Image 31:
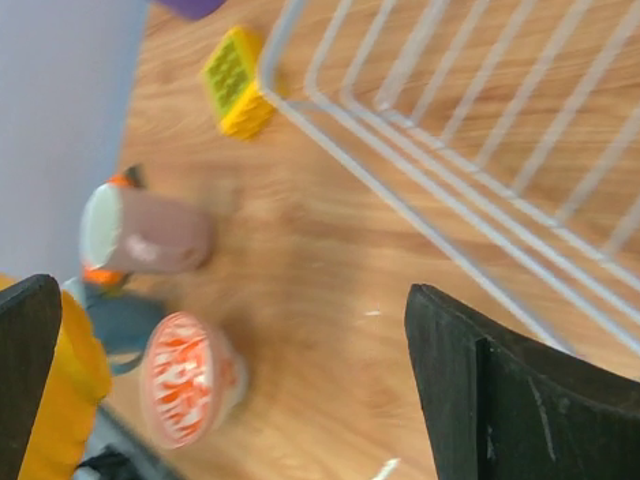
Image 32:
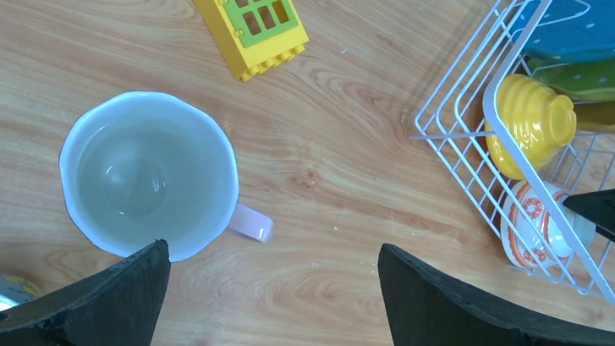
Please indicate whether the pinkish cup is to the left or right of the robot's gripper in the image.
left
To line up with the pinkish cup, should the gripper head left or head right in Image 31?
left
